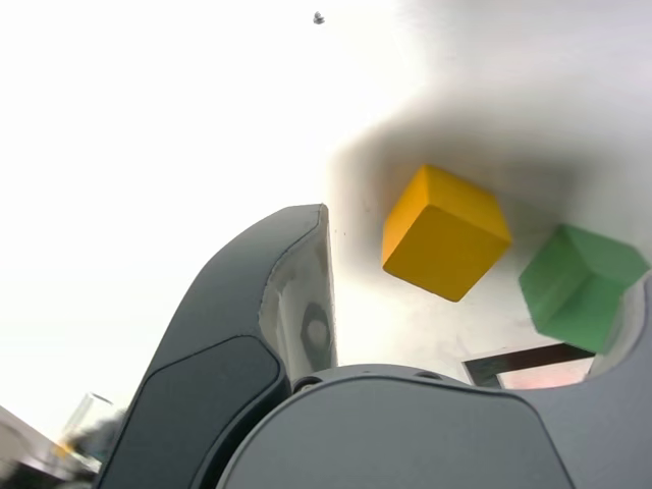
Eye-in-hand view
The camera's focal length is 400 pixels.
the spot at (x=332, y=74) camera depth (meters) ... 0.173
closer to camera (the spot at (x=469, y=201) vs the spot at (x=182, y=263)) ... spot at (x=469, y=201)
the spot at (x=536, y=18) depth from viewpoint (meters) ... 0.150
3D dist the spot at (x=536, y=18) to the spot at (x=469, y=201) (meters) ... 0.073
